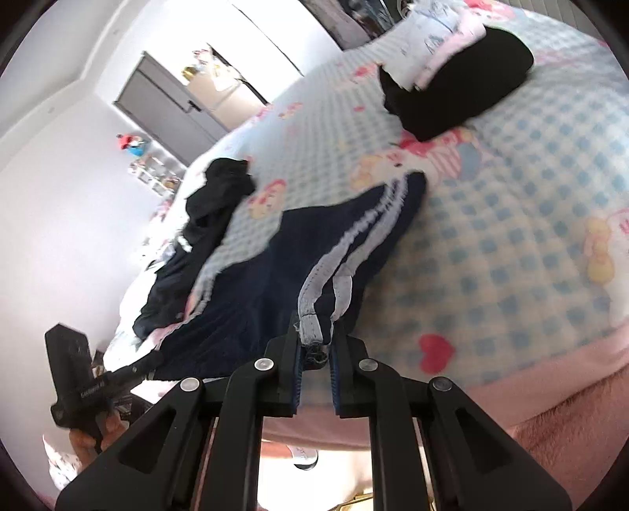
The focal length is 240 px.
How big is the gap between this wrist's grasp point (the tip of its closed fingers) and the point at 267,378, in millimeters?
59

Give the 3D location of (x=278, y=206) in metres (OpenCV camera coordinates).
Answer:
(-0.069, -0.102, 0.486)

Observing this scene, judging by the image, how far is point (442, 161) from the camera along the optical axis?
0.939 ft

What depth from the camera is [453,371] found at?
15.8 cm

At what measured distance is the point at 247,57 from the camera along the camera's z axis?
4.717 feet

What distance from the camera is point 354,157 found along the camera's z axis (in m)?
0.419

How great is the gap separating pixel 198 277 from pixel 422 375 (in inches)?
19.37

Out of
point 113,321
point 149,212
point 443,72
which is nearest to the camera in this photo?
point 443,72

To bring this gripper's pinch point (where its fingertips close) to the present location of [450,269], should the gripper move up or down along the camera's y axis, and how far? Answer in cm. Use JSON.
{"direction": "up", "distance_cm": 2.4}

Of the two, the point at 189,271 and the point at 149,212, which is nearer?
the point at 189,271

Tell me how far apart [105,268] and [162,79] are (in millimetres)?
2178

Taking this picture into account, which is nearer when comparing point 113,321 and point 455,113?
point 455,113

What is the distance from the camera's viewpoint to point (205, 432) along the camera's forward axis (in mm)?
54

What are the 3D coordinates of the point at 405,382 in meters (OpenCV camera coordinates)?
(0.031, 0.042, 0.070)

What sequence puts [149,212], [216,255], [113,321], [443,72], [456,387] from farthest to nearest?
1. [149,212]
2. [113,321]
3. [216,255]
4. [443,72]
5. [456,387]

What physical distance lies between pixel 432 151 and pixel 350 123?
0.265m

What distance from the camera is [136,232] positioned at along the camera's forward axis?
215.2 cm

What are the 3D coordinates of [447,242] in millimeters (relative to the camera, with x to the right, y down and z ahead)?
(135, -14, 216)

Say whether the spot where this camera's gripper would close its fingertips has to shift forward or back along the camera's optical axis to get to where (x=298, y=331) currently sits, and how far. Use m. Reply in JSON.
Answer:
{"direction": "back", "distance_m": 0.025}

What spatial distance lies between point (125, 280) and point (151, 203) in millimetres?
962

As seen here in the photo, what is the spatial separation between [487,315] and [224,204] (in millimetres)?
615

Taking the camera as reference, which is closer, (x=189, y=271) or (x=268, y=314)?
(x=268, y=314)

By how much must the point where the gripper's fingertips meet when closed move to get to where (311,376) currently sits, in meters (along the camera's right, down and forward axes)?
(-0.003, 0.091, 0.107)

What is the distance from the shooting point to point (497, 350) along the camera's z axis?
0.462ft

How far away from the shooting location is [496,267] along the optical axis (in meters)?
0.171

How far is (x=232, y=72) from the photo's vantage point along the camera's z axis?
154.9cm

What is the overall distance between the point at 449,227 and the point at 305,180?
327 millimetres
